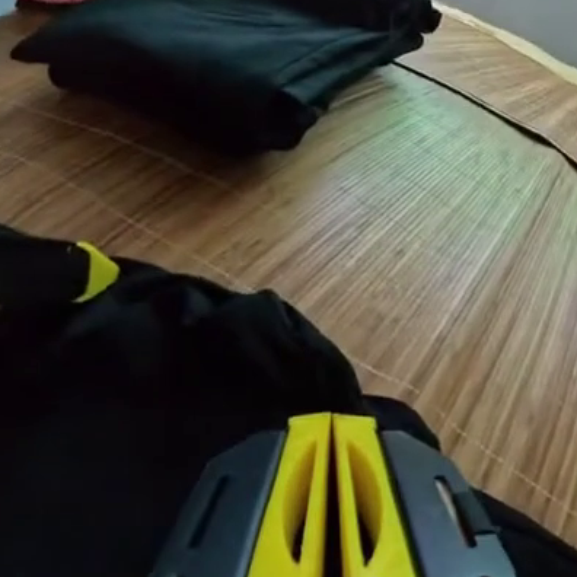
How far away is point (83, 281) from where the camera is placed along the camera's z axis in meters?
0.184

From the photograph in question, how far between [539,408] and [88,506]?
0.808 ft

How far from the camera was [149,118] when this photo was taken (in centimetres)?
36.7

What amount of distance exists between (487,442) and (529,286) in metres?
0.146

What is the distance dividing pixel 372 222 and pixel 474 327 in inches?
4.11

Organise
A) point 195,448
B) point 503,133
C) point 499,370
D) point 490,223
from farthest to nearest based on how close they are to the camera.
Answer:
point 503,133 > point 490,223 > point 499,370 > point 195,448

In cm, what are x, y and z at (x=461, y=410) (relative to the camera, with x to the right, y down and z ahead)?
(9.4, 6.2, 20.2)

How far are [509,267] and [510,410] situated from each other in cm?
12.8

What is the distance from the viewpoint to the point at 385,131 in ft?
1.305

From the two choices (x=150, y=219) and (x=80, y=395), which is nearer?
(x=80, y=395)

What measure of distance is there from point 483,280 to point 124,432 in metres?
0.246

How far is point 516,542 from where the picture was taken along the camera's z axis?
0.131 meters

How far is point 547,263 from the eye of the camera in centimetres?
30.7

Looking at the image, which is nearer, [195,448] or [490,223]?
[195,448]

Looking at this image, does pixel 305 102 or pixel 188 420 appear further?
pixel 305 102

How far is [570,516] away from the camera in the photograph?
164 mm

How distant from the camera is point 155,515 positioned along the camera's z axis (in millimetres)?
135

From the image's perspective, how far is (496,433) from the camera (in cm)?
19.4

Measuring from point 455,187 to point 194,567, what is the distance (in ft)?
1.180

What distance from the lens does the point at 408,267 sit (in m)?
0.270

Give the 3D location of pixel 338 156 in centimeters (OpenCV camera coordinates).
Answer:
(3.9, -11.3, 35.2)

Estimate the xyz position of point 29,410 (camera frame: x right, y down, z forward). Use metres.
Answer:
(-0.115, 0.043, 0.157)

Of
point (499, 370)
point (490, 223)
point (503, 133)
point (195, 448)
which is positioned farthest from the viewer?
point (503, 133)
